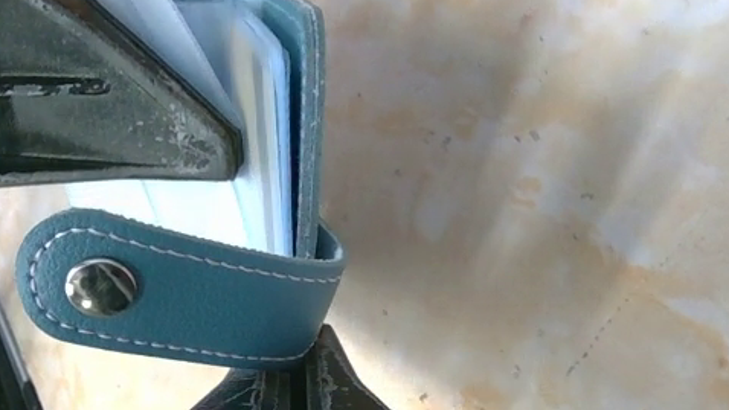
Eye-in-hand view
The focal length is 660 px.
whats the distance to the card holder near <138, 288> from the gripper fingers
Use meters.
roughly 0.059 meters
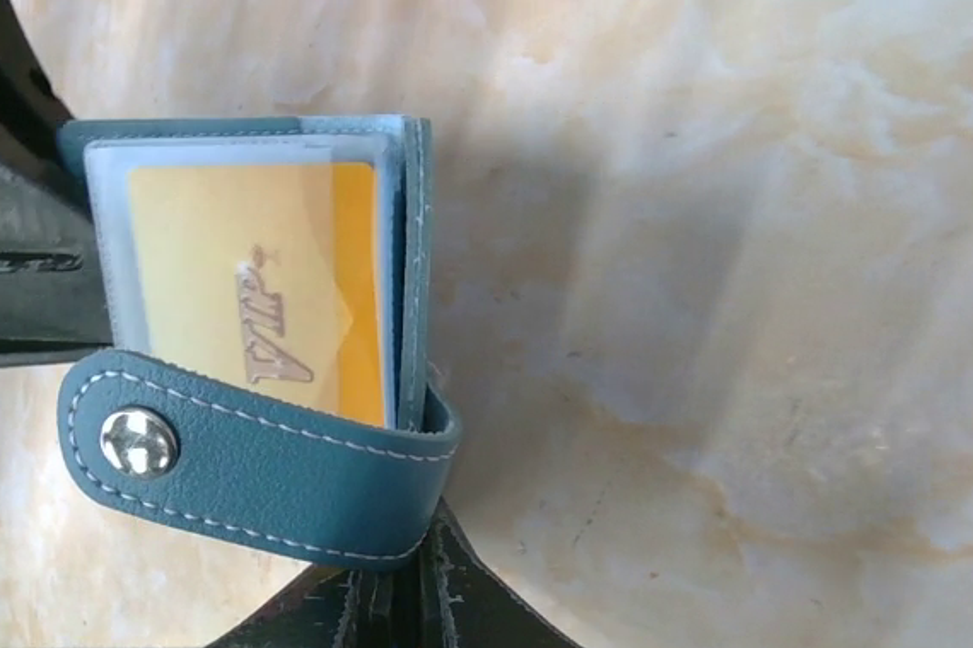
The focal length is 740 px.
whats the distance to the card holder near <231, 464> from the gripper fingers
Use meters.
roughly 0.062 meters
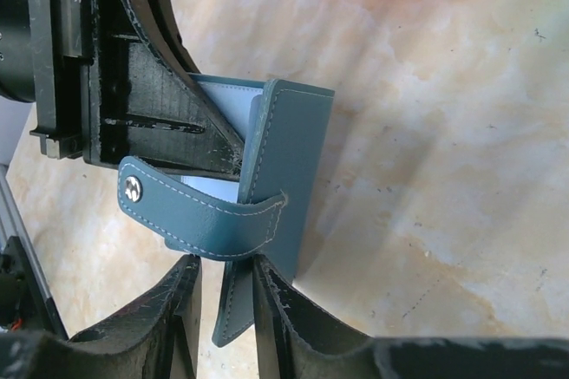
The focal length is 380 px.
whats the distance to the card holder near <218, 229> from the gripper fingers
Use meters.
roughly 0.028 meters
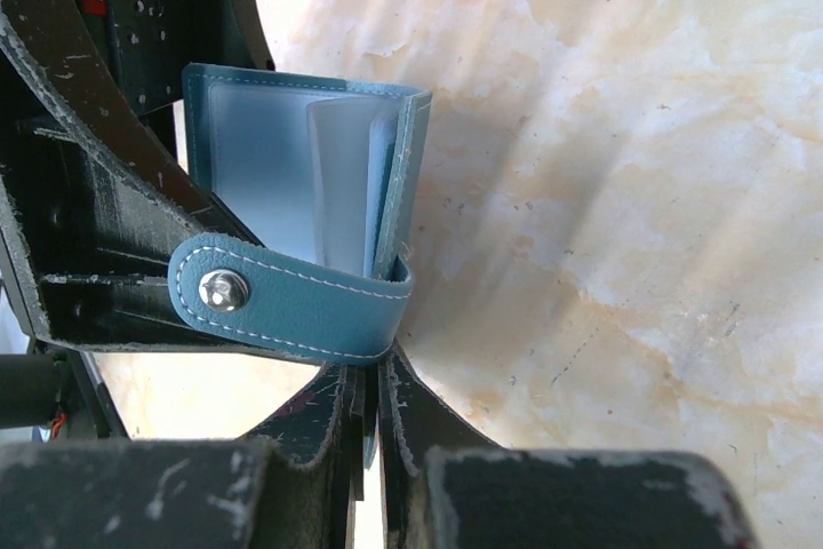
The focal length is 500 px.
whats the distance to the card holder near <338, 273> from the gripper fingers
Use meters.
roughly 0.051 meters
